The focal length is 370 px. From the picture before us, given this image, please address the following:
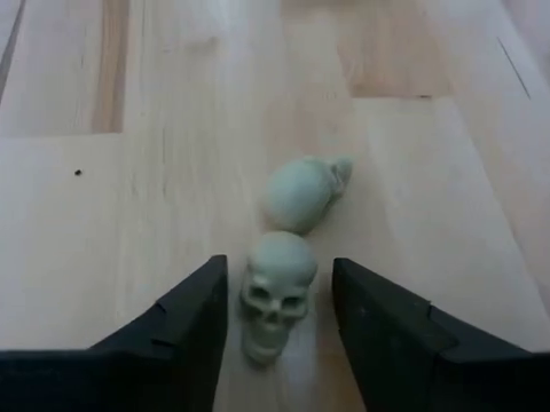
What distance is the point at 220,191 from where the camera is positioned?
12.2cm

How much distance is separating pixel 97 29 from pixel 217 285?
0.125 m

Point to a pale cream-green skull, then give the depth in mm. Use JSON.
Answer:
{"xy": [279, 290], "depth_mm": 96}

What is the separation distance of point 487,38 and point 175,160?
0.153 meters

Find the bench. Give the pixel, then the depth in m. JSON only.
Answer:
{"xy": [52, 230], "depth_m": 0.108}

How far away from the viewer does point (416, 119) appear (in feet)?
0.484

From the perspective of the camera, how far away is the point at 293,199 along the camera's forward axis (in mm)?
109

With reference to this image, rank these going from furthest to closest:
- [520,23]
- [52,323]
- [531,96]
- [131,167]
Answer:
[520,23], [531,96], [131,167], [52,323]

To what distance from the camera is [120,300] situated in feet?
0.335

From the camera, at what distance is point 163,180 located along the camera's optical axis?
121 millimetres

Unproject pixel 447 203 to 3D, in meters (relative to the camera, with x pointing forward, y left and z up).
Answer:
(0.132, -0.059, 0.001)

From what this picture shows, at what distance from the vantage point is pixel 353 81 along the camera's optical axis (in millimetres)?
152

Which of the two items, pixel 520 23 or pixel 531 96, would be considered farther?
pixel 520 23

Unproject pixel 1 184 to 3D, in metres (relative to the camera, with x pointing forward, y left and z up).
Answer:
(0.112, 0.087, 0.007)

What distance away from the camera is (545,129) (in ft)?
0.506

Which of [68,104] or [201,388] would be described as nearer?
[201,388]

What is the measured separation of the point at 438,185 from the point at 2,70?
165 millimetres

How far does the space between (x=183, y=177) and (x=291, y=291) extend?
53 mm

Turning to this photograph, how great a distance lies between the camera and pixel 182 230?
0.114 metres
